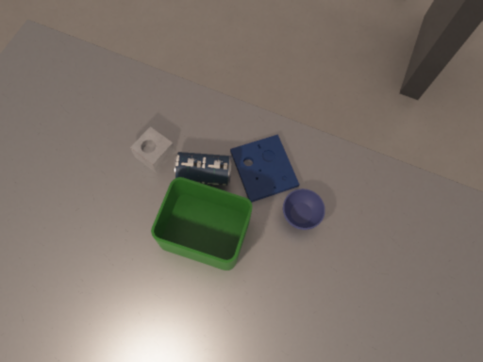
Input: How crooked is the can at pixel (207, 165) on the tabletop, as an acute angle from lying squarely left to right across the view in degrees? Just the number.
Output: 4
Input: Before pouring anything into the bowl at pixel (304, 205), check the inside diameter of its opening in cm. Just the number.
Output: 8
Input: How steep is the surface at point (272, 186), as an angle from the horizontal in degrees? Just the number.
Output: 1
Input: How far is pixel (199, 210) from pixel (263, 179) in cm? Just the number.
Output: 16
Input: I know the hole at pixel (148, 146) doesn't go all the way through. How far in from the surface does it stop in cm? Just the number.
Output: 2
